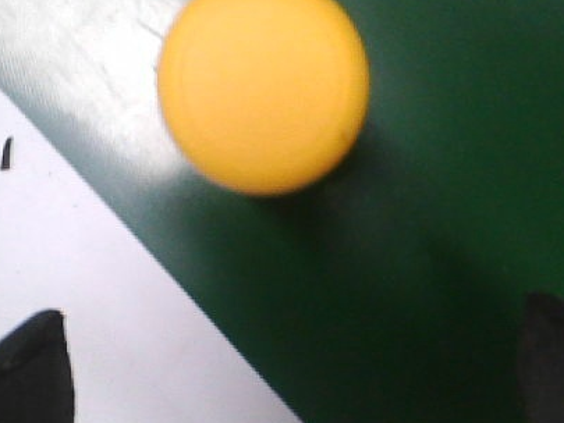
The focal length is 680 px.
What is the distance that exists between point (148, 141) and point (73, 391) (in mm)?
93

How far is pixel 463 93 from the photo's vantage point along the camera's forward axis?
0.19 m

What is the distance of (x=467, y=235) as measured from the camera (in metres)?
0.20

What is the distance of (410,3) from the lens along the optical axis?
0.19 m

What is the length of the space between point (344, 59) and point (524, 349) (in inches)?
2.28

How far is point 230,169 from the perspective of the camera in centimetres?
10.1

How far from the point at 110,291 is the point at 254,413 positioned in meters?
0.07

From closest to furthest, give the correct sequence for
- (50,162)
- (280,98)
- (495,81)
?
(280,98), (495,81), (50,162)

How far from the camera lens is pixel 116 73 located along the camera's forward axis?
195 millimetres

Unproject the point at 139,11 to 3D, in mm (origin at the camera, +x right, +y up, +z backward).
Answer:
(-41, 57, -194)

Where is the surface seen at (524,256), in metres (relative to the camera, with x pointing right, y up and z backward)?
(0.069, -0.013, -0.196)

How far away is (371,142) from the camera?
0.19 metres

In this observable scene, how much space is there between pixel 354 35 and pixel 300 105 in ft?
0.05

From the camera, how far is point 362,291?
0.645 feet

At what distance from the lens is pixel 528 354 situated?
0.374ft

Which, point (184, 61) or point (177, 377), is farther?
point (177, 377)

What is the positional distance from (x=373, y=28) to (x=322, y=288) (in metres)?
0.07

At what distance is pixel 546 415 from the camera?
108mm

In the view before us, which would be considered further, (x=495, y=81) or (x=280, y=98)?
(x=495, y=81)

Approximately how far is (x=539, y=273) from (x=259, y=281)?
80mm

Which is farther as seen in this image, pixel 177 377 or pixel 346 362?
pixel 177 377

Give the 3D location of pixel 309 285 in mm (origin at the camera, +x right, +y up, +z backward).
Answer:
(8, -21, -197)

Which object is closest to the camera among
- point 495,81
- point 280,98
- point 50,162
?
point 280,98
